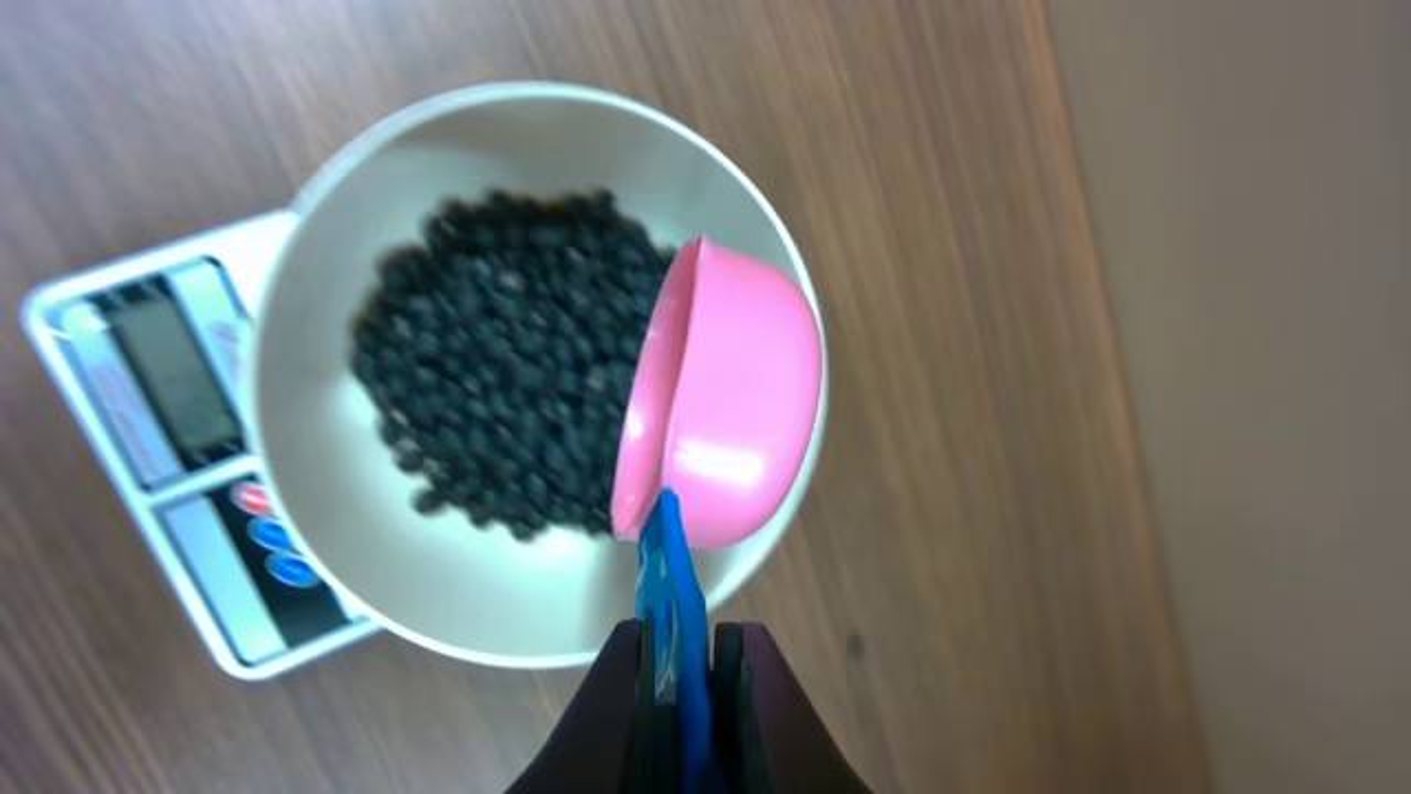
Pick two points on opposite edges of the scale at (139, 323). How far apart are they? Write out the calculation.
True size ≈ 15.5 cm
Opposite edges: (153, 250), (284, 669)
Size in pixels = sqrt((284 - 153)^2 + (669 - 250)^2) = 439 px
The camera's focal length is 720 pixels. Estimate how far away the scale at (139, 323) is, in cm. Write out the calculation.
Distance = focal length * true size / size in pixels = 720 * 15.5 / 439 = 25.4 cm
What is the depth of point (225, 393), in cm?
24.6
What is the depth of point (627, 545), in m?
0.264
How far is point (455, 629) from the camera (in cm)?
20.9
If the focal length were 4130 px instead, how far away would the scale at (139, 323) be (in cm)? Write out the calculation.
Distance = focal length * true size / size in pixels = 4130 * 15.5 / 439 = 145.8 cm
